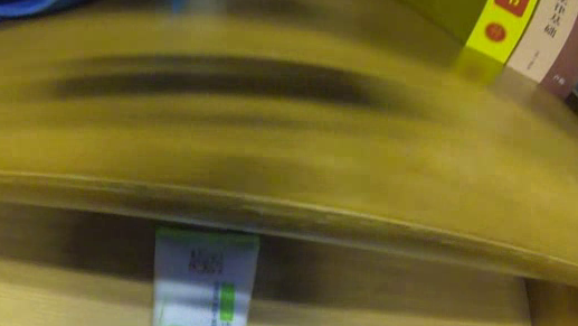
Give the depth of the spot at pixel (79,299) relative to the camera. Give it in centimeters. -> 14.3
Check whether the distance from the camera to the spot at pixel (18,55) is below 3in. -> No.
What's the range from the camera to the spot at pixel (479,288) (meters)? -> 0.199
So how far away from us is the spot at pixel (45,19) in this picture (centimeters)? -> 14.1
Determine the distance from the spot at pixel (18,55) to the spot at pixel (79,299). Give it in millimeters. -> 135
